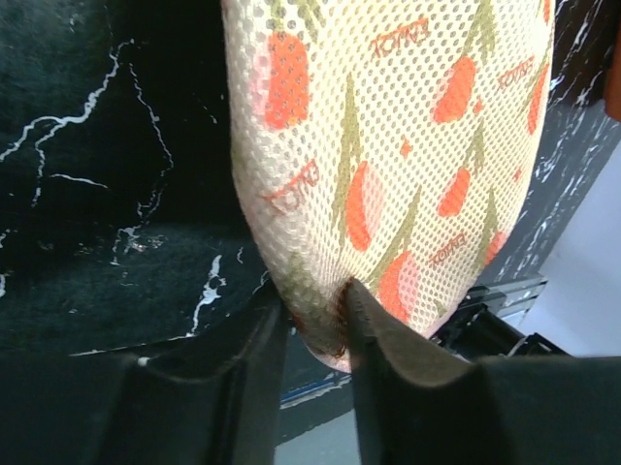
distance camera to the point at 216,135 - 155 mm
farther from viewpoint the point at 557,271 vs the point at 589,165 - The point at 557,271
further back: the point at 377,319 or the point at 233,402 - The point at 377,319
